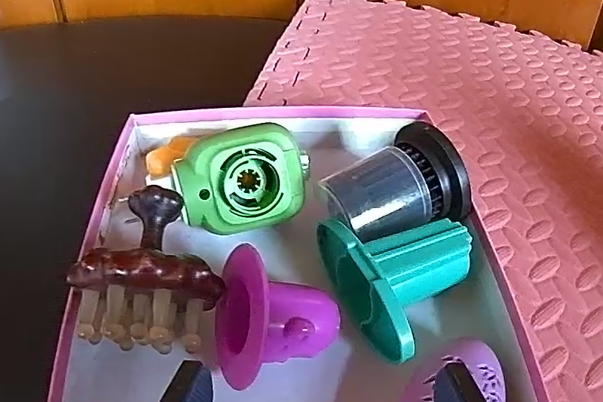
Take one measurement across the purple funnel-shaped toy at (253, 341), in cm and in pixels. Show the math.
True span ≈ 4.7 cm
Edge pixels: (227, 383), (291, 284)
Span in pixels = sqrt((291 - 227)^2 + (383 - 284)^2) = 118 px
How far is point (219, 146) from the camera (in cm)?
21.1
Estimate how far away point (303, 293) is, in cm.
18.5
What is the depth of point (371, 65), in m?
0.38
